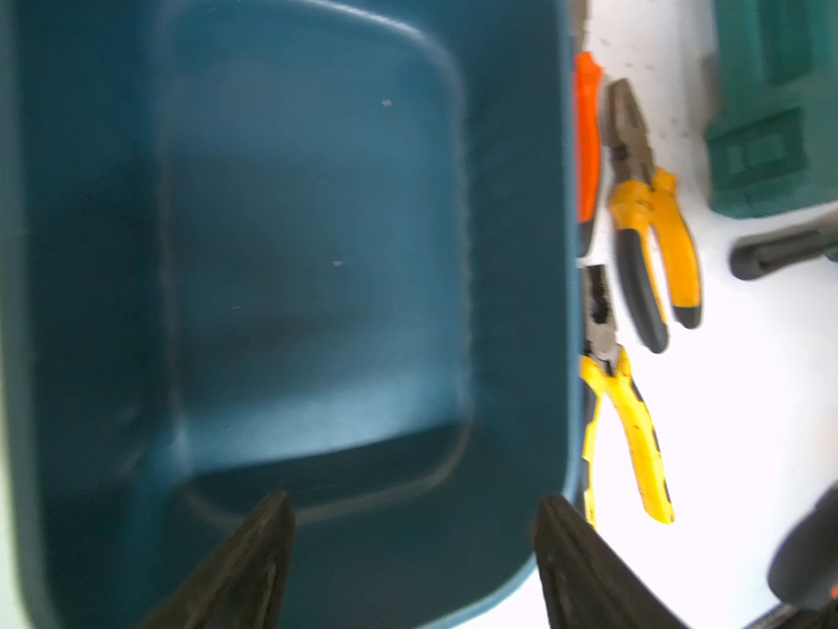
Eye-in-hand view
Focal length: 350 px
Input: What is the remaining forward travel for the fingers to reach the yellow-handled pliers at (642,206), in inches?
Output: Roughly 6.1 in.
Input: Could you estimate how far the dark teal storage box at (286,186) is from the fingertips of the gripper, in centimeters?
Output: Roughly 13.2 cm.
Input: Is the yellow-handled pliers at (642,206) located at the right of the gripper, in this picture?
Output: Yep.
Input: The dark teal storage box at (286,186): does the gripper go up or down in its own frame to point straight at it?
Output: Up.
